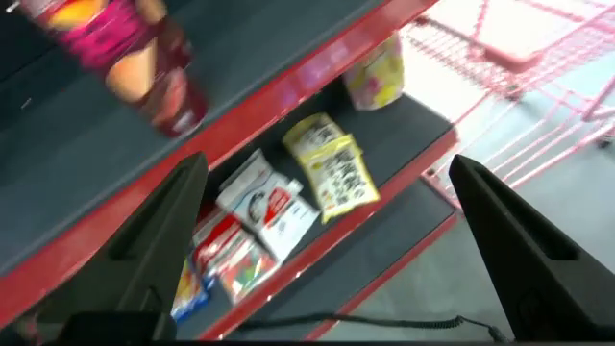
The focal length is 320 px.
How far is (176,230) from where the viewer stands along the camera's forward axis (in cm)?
9.4

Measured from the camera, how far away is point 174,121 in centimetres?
33.1

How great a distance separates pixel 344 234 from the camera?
2.343 feet

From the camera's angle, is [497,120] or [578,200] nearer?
[578,200]

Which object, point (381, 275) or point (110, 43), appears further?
point (381, 275)

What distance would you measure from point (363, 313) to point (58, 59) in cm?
102.3

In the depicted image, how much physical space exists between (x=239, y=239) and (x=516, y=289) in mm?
655

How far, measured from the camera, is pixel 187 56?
419mm

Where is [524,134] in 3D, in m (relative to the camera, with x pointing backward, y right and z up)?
(-1.162, 0.796, 0.166)

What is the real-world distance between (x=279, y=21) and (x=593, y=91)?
4.490 ft

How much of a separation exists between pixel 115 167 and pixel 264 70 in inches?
7.91

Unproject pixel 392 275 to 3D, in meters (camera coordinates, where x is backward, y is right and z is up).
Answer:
(-1.055, 0.283, -0.319)

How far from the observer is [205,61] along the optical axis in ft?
1.347

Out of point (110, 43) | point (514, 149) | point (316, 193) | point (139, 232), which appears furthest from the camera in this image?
point (514, 149)

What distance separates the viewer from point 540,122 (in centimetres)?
116.1

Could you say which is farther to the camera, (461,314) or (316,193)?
(461,314)

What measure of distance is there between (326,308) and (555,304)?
0.998 metres

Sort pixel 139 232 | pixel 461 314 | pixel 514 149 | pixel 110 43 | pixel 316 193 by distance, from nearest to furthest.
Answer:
pixel 139 232, pixel 110 43, pixel 316 193, pixel 461 314, pixel 514 149

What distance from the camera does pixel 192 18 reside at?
1.627 feet

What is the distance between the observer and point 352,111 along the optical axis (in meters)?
0.840

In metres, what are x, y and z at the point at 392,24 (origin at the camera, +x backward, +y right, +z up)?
(-0.385, 0.104, 0.188)

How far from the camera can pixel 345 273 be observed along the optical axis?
1030mm

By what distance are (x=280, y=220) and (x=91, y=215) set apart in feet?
1.347
